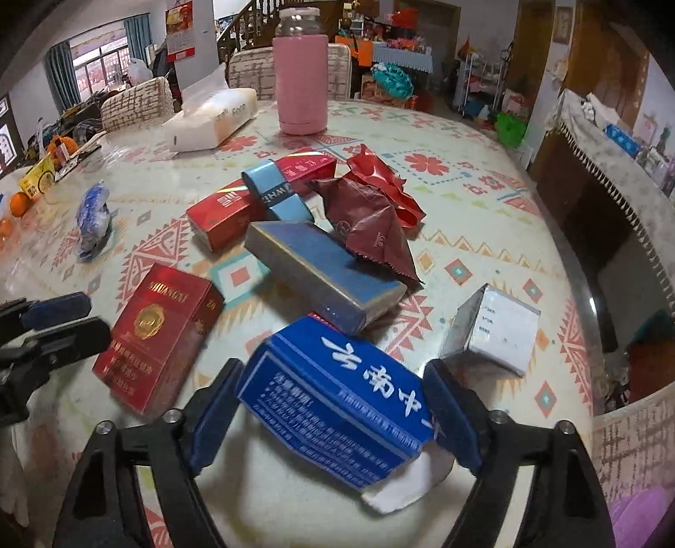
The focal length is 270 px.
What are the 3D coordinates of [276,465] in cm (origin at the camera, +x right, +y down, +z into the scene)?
(-3.0, 9.4, 10.2)

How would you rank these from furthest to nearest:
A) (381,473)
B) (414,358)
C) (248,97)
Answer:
(248,97) → (414,358) → (381,473)

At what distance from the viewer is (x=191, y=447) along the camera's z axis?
57mm

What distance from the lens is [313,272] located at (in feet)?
0.415

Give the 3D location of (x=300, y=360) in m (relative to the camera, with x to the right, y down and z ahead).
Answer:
(-0.014, 0.031, 0.092)

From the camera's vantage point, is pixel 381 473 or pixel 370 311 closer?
pixel 381 473

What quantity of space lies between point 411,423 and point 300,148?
1.007ft

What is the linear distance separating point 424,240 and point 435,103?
3.982m

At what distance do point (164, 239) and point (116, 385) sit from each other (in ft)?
0.456

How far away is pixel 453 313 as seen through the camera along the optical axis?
159 mm

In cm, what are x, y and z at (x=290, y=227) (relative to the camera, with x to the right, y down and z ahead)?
(-2.9, -2.9, 16.0)

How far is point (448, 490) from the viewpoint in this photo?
0.092 metres

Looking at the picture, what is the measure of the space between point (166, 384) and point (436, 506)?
155 mm

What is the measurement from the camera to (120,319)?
12.1 cm

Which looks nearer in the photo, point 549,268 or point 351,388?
point 351,388

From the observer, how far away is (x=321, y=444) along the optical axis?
8.6 cm

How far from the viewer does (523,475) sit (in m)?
0.090

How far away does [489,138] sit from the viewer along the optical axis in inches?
15.20

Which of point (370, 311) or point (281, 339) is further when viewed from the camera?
point (370, 311)

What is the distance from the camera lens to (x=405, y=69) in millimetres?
1925

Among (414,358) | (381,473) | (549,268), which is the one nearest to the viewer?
(381,473)

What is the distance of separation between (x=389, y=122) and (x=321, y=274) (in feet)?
1.175

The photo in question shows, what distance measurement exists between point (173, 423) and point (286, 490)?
0.071 m
